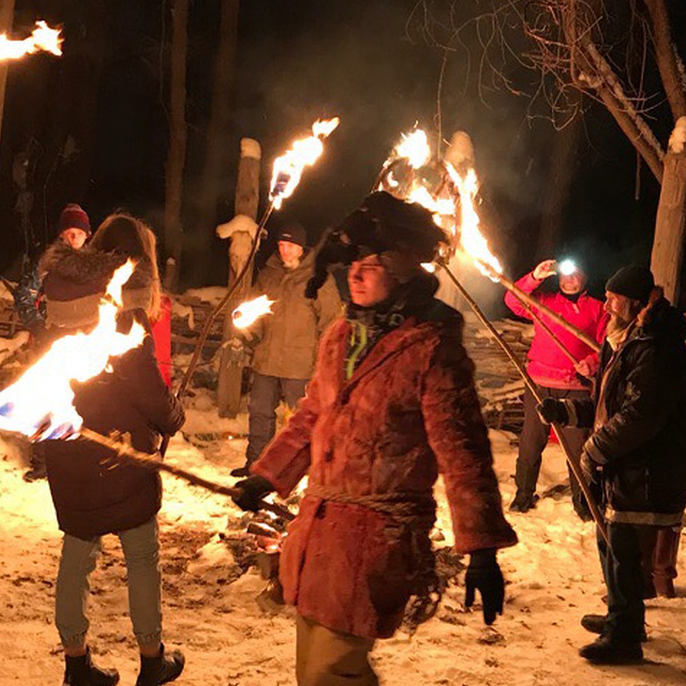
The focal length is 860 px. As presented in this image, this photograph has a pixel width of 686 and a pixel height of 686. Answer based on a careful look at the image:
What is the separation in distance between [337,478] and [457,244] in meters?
3.02

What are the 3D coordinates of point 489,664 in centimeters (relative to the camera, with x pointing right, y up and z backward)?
(84, -185, -486)

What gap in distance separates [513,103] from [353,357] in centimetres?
1590

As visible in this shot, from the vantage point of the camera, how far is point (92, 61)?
56.2 feet

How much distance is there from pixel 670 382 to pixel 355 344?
236 cm

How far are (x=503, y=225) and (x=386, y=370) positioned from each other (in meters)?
17.0

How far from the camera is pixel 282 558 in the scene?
3.41 meters

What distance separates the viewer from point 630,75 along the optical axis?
9456 millimetres

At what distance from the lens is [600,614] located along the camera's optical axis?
5697 millimetres

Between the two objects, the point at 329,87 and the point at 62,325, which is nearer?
the point at 62,325

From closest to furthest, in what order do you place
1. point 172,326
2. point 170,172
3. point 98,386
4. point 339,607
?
point 339,607 < point 98,386 < point 172,326 < point 170,172

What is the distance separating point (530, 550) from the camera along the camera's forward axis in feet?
22.7

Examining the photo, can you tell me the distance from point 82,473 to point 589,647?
304 centimetres

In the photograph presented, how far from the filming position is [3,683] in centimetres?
426

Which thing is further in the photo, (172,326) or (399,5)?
(399,5)

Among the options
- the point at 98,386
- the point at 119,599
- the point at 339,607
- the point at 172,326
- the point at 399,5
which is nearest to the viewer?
the point at 339,607

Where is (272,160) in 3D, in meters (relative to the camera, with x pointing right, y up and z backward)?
(-1.58, 4.07, -19.31)

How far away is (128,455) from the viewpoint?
3.09 metres

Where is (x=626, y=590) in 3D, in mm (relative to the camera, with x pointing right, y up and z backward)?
(1661, -1453, -4976)

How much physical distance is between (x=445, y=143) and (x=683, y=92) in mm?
3176

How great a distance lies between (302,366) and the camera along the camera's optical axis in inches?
324

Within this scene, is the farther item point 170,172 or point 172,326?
point 170,172

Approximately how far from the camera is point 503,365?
11.1 m
